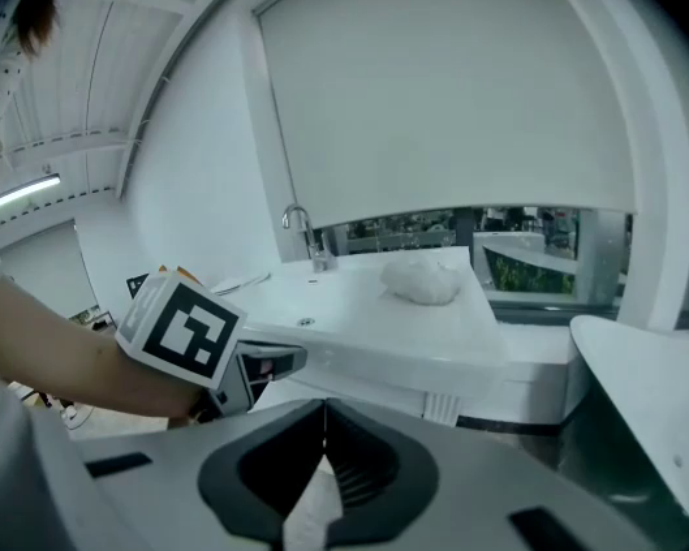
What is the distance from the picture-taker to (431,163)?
674 mm

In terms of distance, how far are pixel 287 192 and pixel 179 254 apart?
54.08 inches

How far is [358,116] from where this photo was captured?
72.2cm

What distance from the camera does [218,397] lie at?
10.7 cm

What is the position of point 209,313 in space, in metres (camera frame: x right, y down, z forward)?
(-0.094, 0.025, 0.117)

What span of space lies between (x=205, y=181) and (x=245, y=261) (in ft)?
1.96

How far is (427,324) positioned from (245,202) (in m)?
0.99

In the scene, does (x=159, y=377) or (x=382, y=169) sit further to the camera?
(x=382, y=169)

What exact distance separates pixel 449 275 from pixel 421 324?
0.13m

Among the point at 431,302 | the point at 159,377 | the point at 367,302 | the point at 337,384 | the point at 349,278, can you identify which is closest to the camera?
the point at 159,377

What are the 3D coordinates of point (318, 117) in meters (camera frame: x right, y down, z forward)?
(-0.106, -0.734, 0.792)

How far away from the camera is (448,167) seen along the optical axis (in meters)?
0.65

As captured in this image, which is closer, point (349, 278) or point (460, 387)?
point (460, 387)

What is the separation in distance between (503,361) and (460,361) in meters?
0.04

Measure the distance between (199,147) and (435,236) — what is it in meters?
1.66

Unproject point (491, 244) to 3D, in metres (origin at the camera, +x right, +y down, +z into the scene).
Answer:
(1.051, -0.244, 1.252)

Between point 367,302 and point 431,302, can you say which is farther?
point 367,302

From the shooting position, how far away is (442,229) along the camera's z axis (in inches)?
51.24

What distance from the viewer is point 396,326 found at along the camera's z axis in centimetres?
30.3

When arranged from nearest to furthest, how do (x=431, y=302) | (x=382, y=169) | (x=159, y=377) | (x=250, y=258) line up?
(x=159, y=377)
(x=431, y=302)
(x=382, y=169)
(x=250, y=258)

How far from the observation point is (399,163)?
72.5 cm

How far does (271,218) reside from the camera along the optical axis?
2.875 ft

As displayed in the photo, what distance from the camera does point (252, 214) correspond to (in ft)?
2.99
